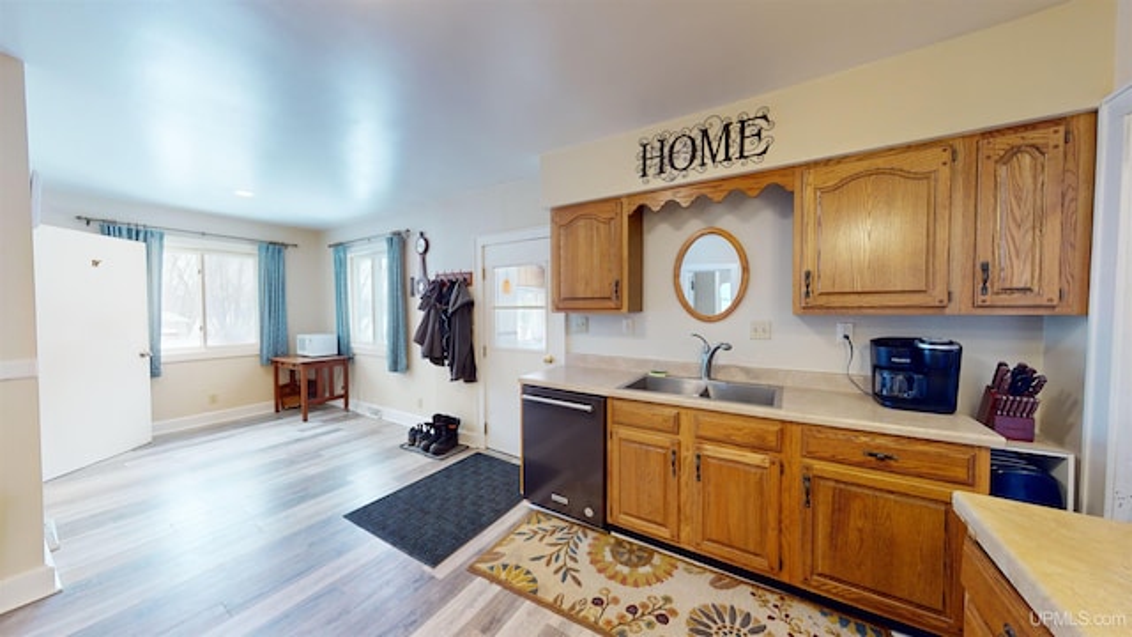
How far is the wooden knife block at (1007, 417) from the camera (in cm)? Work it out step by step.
Endpoints: (978, 408), (1036, 423)
True size ≈ 24.8 cm
Size in the image = sqrt((1036 - 978)^2 + (423 - 408)^2) = 60 px
Focal length ≈ 390 px
Depth = focal length * true size / size in the image = 390 * 24.8 / 60 = 161.2 cm
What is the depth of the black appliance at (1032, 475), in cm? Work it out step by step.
Endpoints: (990, 472), (1062, 486)
True size ≈ 29.3 cm
Size in the image = sqrt((1062 - 990)^2 + (486 - 472)^2) = 73 px
Depth = focal length * true size / size in the image = 390 * 29.3 / 73 = 156.5 cm
